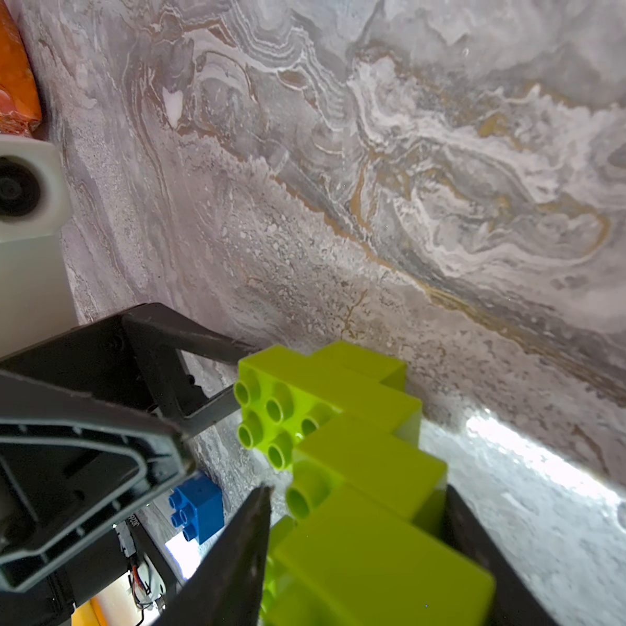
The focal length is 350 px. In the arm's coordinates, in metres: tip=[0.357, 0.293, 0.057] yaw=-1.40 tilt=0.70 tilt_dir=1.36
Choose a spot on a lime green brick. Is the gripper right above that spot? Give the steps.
Lime green brick: at (348, 453)
Where the gripper would land: (425, 431)
Offset right in the picture ≈ 0.003 m
Offset up in the picture ≈ 0.019 m (measured in the arm's xy plane; from this camera angle, the point appears below the landing spot)
Picture right, in the arm's axes = (cos(yaw), sin(yaw)) = (cos(-1.40), sin(-1.40)) = (0.170, -0.985)
Picture up, in the arm's axes = (-sin(yaw), cos(yaw)) = (0.985, 0.170)
Move = offset right · picture right + offset up · picture up = 0.003 · (0.170, -0.985) + 0.019 · (0.985, 0.170) = (0.019, 0.000) m
Goal = tip + move = (0.357, 0.293) + (0.019, 0.000) = (0.376, 0.293) m
Length of the move = √(0.019² + 0.000²) = 0.019 m
Lined up (within 0.02 m)? 0.019 < 0.02, so yes
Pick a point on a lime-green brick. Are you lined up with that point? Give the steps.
Lime-green brick: at (369, 572)
Where the gripper would land: (425, 431)
Offset right in the picture ≈ 0.021 m (measured in the arm's xy plane; from this camera angle, the point appears left of the landing spot)
Offset up in the picture ≈ 0.013 m (measured in the arm's xy plane; from this camera angle, the point appears below the landing spot)
Picture right, in the arm's axes = (cos(yaw), sin(yaw)) = (cos(-1.40), sin(-1.40)) = (0.170, -0.985)
Picture up, in the arm's axes = (-sin(yaw), cos(yaw)) = (0.985, 0.170)
Move = offset right · picture right + offset up · picture up = 0.021 · (0.170, -0.985) + 0.013 · (0.985, 0.170) = (0.016, -0.018) m
Goal = tip + move = (0.357, 0.293) + (0.016, -0.018) = (0.373, 0.275) m
Length of the move = √(0.016² + (-0.018)²) = 0.024 m
Lined up (within 0.02 m)? 0.024 ≥ 0.02, so no
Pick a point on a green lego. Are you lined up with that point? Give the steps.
Green lego: at (292, 389)
Where the gripper would land: (425, 431)
Offset right in the picture ≈ -0.027 m
Offset up in the picture ≈ 0.022 m
Picture right, in the arm's axes = (cos(yaw), sin(yaw)) = (cos(-1.40), sin(-1.40)) = (0.170, -0.985)
Picture up, in the arm's axes = (-sin(yaw), cos(yaw)) = (0.985, 0.170)
Move = offset right · picture right + offset up · picture up = -0.027 · (0.170, -0.985) + 0.022 · (0.985, 0.170) = (0.017, 0.030) m
Goal = tip + move = (0.357, 0.293) + (0.017, 0.030) = (0.374, 0.323) m
Length of the move = √(0.017² + 0.030²) = 0.034 m
Lined up (within 0.02 m)? 0.034 ≥ 0.02, so no
